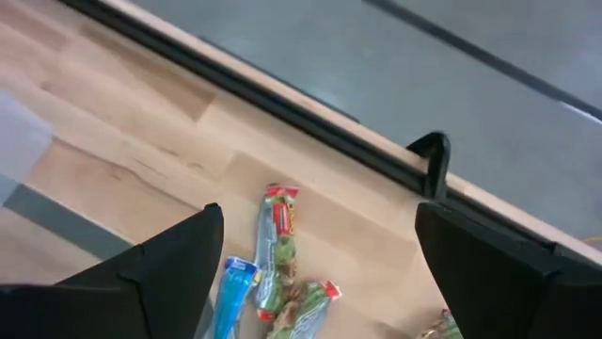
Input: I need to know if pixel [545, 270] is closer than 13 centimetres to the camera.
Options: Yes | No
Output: Yes
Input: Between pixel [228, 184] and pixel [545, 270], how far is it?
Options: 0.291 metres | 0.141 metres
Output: 0.291 metres
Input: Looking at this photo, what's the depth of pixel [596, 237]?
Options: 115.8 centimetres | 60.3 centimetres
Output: 115.8 centimetres
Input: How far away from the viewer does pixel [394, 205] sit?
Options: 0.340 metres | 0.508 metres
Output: 0.340 metres
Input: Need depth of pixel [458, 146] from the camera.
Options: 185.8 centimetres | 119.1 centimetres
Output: 119.1 centimetres
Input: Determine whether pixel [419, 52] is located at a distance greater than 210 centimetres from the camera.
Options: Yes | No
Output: No
